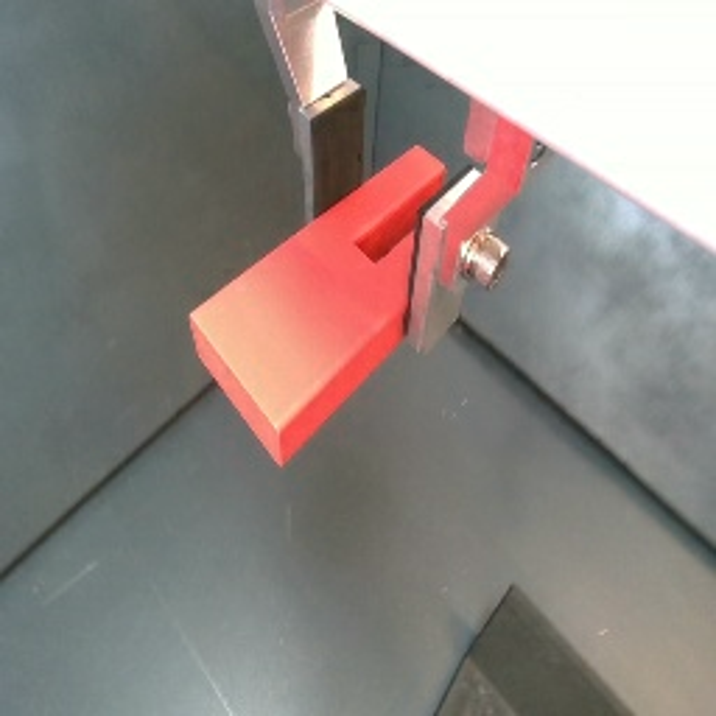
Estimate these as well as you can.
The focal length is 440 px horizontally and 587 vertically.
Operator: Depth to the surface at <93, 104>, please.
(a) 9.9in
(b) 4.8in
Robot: a
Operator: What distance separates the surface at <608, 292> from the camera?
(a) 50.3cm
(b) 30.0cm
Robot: b
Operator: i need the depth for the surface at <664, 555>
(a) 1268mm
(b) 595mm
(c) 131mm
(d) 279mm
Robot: d
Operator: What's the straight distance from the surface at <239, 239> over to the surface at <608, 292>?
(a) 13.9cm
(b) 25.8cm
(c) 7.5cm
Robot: b
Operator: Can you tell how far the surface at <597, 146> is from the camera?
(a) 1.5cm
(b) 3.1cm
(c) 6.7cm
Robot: c
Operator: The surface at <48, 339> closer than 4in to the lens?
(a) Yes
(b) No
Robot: b
